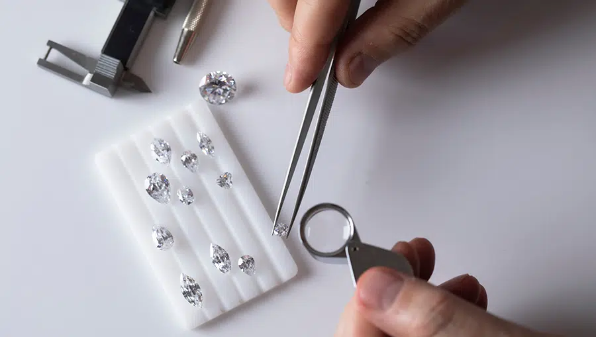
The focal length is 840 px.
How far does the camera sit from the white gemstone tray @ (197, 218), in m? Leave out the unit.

0.394

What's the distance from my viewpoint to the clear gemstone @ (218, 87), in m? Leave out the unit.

0.399

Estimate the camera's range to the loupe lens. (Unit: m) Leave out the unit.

0.324

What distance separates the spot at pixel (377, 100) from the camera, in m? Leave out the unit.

0.407

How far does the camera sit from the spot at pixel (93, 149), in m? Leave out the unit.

0.396

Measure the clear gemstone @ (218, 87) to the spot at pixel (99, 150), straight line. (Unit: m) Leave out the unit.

0.063

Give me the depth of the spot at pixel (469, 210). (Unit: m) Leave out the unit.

0.404

